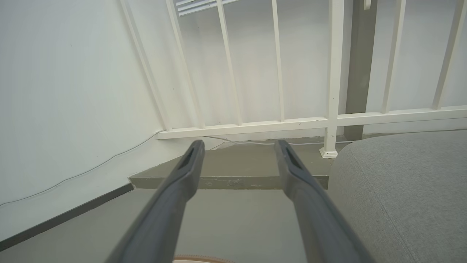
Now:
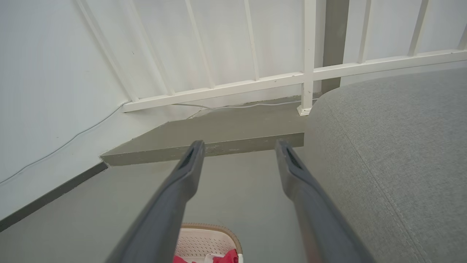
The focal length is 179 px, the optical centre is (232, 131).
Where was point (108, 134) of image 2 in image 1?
[140, 157]
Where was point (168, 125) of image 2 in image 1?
hidden
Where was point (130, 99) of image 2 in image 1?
[164, 128]
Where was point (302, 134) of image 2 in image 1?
[326, 177]
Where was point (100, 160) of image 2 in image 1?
[129, 181]
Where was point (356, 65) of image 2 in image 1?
[379, 115]
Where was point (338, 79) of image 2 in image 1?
[361, 126]
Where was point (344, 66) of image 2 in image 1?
[367, 115]
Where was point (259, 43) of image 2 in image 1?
[285, 87]
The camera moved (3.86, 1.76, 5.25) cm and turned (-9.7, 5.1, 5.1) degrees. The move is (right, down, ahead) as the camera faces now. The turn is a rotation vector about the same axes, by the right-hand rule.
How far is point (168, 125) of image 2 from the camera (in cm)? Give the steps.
Same point in image 1: hidden, so can't triangulate
Depth by eye: about 98.4 cm
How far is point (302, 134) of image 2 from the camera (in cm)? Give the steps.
Same point in image 1: (326, 177)
Lens distortion: small
With the camera's turn undone = (326, 177) rotated by (9.7, -5.1, -5.1) degrees = (307, 137)
Parallax in x = 307 - 302 = 5 px, too small to triangulate
Depth by eye: about 69.0 cm
